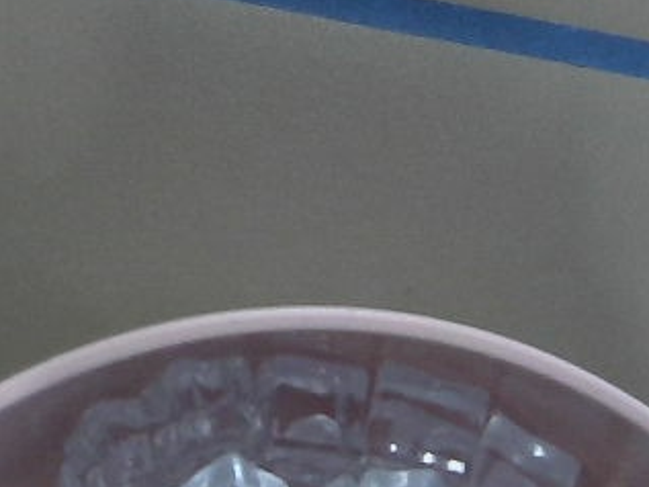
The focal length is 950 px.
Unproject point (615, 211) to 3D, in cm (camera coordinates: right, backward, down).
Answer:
(7.7, -25.3, -0.9)

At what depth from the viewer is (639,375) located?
255 millimetres

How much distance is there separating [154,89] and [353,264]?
6.8 cm

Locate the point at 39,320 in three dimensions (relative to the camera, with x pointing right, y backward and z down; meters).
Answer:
(-0.071, -0.235, 0.019)

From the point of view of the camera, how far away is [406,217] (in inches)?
9.68

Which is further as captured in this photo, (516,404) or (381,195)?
(381,195)

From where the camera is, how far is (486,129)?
0.813 ft

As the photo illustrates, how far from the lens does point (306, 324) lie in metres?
0.145

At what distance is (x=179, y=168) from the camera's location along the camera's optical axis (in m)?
0.238

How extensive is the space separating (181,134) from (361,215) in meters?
0.051

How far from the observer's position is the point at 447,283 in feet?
0.812

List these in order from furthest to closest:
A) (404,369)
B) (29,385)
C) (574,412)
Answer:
(404,369) → (574,412) → (29,385)

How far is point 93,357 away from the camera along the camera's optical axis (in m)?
0.141

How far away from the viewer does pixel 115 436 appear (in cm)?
19.5

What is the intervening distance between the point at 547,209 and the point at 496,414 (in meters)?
0.074

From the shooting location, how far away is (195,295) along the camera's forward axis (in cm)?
24.0

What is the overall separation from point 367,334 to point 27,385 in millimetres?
52

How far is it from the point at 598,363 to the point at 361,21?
0.358 feet

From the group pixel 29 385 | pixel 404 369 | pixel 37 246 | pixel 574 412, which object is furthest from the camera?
pixel 37 246

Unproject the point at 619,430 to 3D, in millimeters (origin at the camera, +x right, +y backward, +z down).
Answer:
(50, -164, 32)

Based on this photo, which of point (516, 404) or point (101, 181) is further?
point (101, 181)

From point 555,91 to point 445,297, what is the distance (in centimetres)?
6.2

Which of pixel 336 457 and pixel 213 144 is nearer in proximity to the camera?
pixel 336 457
